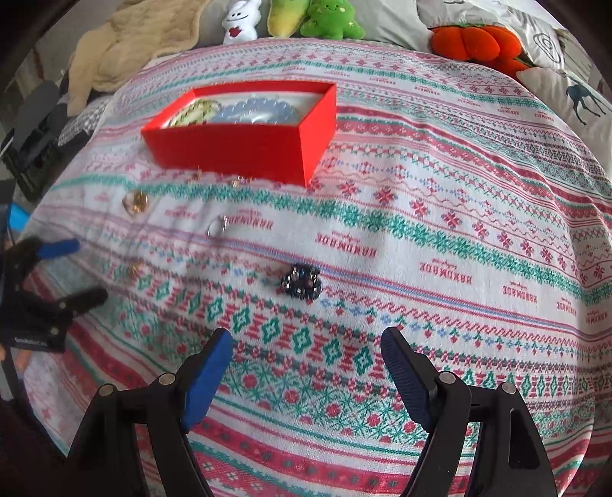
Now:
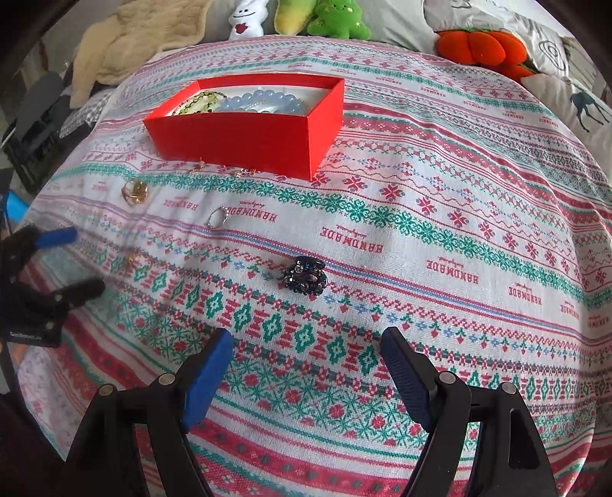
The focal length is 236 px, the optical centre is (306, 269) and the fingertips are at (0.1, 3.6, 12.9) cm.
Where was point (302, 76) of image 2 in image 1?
[295, 82]
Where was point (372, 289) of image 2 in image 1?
[366, 292]
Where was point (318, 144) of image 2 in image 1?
[311, 151]
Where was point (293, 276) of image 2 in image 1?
[290, 282]
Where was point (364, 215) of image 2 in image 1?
[358, 220]
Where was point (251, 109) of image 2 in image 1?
[245, 118]
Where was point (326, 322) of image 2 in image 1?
[322, 325]
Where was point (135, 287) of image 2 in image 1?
[140, 296]
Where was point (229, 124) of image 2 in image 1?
[224, 135]
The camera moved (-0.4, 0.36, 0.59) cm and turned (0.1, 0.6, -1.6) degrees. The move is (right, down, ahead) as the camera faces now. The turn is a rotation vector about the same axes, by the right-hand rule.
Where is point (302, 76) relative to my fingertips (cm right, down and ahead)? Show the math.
Same point in image 1: (295, 82)
Lens distortion: too large to triangulate
Estimated depth ~ 16.6 cm
Right of the camera ~ -0.4 cm
Down from the camera ~ -17.9 cm
From the fingertips = (right, down, depth) - fingertips = (-0.4, -17.9, 16.6) - (0.1, 3.6, 12.9) = (-0.5, -21.5, 3.7) cm
Would the fingertips close on that exact spot? no
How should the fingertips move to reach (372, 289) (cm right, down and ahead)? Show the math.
Same point in image 1: (366, 292)
Lens distortion: small
With the camera's turn undone = (366, 292) rotated by (-0.1, -0.6, 1.6) degrees = (363, 294)
Shift in x = 363 - 372 = -9 px, too small to triangulate
Estimated depth ~ 13.2 cm
Right of the camera = (x - centre x) * depth / focal length = (372 - 306) * 13.2 / 236 = 3.7 cm
Down from the camera = (y - centre y) * depth / focal length = (289 - 269) * 13.2 / 236 = 1.1 cm
From the fingertips = (right, down, depth) - fingertips = (3.7, 1.1, 13.2) - (0.1, 3.6, 12.9) = (3.6, -2.5, 0.3) cm
Would the fingertips close on that exact spot? no
